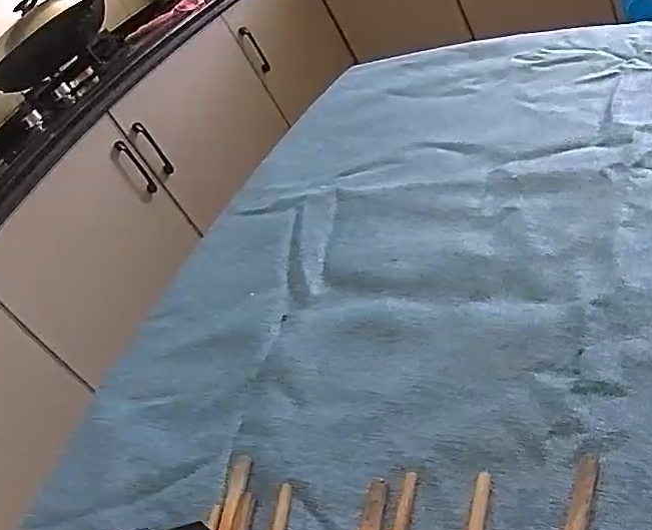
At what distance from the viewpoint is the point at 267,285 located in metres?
0.377

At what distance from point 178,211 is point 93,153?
0.745ft

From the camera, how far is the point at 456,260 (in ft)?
1.017

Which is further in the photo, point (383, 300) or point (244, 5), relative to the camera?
point (244, 5)

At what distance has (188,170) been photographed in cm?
124.2

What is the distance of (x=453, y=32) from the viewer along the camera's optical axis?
150.4 centimetres

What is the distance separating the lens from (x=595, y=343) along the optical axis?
0.759ft

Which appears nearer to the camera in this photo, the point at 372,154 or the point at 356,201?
the point at 356,201

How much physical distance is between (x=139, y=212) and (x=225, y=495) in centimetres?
95.2

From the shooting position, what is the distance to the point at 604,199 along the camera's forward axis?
29.4 centimetres

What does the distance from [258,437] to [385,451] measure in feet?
0.230

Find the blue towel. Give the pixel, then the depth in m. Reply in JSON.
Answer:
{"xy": [538, 273], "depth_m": 0.277}

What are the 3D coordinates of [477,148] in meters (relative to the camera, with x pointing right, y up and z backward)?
(0.094, 0.077, -0.384)

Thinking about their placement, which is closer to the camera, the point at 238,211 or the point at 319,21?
the point at 238,211

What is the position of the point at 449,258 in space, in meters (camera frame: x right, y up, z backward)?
(0.063, 0.004, -0.314)

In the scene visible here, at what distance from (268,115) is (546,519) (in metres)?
1.340

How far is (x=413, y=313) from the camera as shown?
0.971ft

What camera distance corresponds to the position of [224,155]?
4.338 feet
